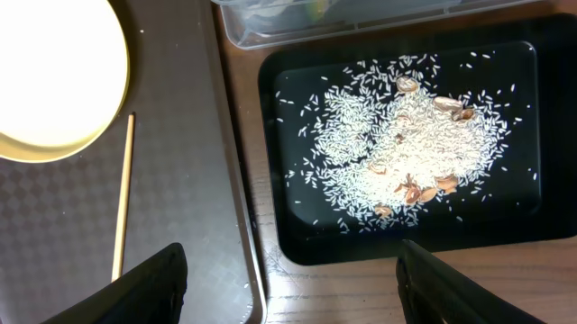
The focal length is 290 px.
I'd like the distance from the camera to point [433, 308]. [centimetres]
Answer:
approx. 7.3 cm
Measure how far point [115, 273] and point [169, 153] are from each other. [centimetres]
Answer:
approx. 14.0 cm
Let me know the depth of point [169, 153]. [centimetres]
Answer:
approx. 28.8 cm
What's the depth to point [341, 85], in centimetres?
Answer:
approx. 27.7 cm
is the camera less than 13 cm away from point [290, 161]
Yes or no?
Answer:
no
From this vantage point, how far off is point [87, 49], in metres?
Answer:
approx. 0.276 m
